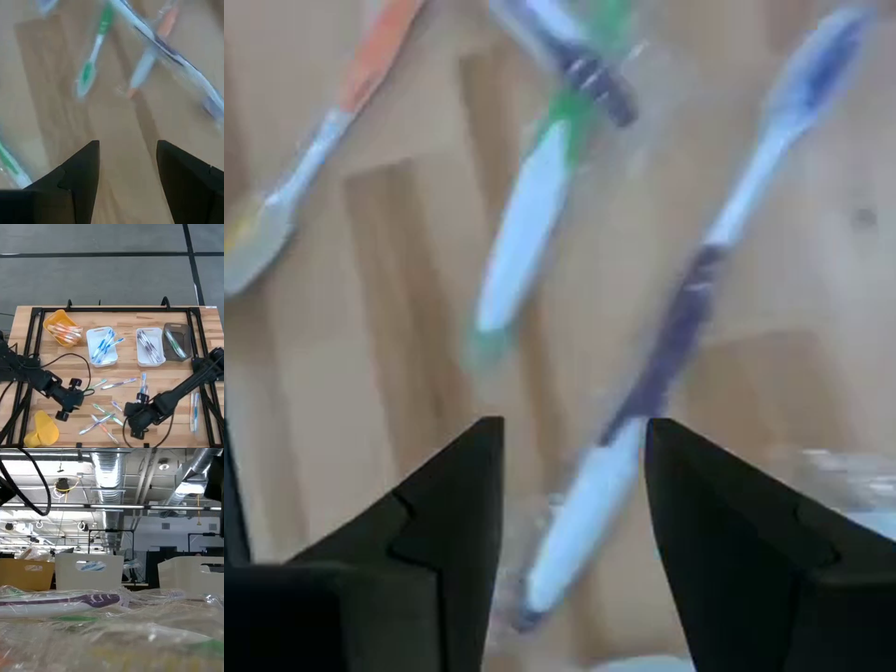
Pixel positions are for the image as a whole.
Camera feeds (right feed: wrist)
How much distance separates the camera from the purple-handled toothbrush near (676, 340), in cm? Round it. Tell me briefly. About 17cm.
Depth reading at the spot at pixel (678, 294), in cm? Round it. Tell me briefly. The camera is 17cm from the spot at pixel (678, 294).
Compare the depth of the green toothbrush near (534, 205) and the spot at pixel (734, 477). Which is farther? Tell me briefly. The green toothbrush near (534, 205), it's more distant.
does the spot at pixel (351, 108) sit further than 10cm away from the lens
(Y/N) Y
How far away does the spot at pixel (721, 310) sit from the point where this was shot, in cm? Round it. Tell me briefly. Its depth is about 17cm.
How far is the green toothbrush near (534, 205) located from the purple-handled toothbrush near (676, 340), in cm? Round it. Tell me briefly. They're about 5cm apart.
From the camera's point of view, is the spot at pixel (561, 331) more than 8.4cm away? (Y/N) Y
